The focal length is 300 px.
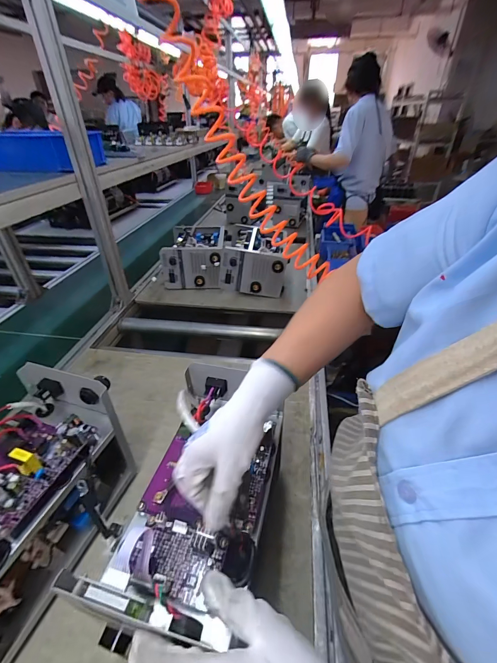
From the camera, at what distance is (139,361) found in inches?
31.02

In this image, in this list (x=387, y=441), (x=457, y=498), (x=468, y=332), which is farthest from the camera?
(x=387, y=441)

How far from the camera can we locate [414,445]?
19.6cm

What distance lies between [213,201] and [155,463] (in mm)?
2042

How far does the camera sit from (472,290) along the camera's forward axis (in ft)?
0.61

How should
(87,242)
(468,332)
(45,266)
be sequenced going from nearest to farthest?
1. (468,332)
2. (45,266)
3. (87,242)

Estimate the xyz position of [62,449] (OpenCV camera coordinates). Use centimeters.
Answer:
(-24.6, 15.5, 40.1)

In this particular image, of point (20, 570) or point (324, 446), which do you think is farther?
point (324, 446)

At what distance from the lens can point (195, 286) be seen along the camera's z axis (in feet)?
3.62

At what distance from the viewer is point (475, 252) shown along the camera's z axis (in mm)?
203

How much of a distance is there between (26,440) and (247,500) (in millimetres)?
323

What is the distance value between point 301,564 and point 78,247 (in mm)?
1690

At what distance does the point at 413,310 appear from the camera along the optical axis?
0.831 feet

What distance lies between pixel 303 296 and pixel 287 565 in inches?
32.11

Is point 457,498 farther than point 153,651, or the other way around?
point 153,651

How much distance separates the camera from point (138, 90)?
6.129ft

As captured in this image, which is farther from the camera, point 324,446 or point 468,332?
point 324,446

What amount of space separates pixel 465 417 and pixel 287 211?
1678 mm

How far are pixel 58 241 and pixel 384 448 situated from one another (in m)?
1.92

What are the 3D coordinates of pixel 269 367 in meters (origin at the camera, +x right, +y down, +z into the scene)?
(0.022, 0.037, 0.312)

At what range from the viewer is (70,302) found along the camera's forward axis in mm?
1161

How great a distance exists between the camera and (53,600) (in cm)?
40.4

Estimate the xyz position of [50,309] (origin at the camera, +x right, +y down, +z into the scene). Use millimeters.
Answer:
(-717, -82, 1091)
